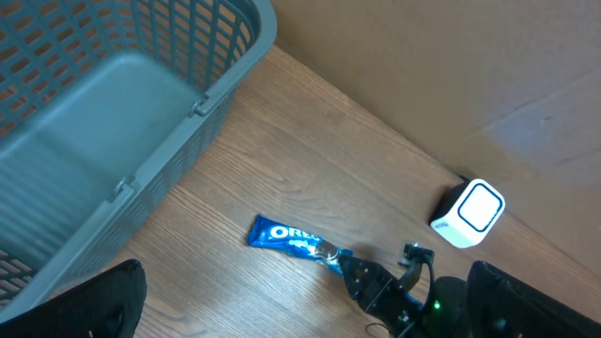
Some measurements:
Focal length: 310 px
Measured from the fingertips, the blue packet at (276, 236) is 431 mm away.
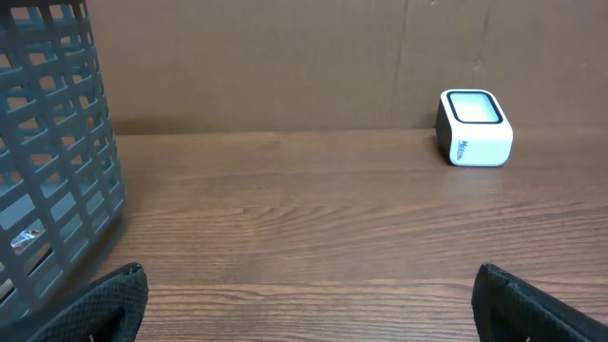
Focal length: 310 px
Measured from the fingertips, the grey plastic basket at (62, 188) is 276 mm away.
